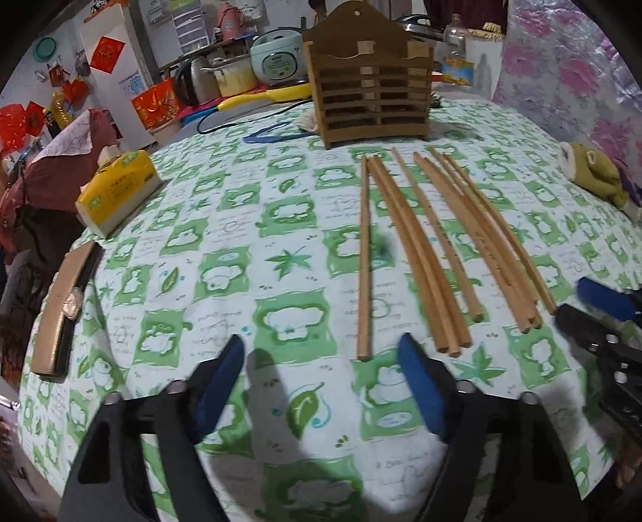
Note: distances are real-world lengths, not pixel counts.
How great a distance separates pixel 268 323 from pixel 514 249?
18.5 cm

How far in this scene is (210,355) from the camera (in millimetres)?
125

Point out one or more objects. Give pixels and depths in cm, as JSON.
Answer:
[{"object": "yellow tissue pack", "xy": [118, 193], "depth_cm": 22.3}, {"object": "desk", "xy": [225, 257], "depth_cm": 17.4}]

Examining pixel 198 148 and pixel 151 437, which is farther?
pixel 198 148

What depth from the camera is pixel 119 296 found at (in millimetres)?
163

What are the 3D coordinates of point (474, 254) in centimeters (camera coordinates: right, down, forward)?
(10.7, -1.4, 15.1)

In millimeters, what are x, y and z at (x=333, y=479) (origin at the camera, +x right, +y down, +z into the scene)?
(5, 90, 80)

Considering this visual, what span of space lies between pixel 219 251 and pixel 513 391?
0.216 meters

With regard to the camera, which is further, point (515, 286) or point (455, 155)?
point (455, 155)

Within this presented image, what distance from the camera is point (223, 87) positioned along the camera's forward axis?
2.247ft

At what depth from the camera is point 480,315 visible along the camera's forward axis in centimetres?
11.9

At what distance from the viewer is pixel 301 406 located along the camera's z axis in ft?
0.344

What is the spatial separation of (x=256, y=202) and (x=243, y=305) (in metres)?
0.109

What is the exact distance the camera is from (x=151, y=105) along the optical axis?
1.185 m

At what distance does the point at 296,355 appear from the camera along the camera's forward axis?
123 mm

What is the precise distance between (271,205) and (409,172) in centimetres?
13.7

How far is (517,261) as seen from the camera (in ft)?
0.458

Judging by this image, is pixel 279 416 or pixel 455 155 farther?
pixel 455 155
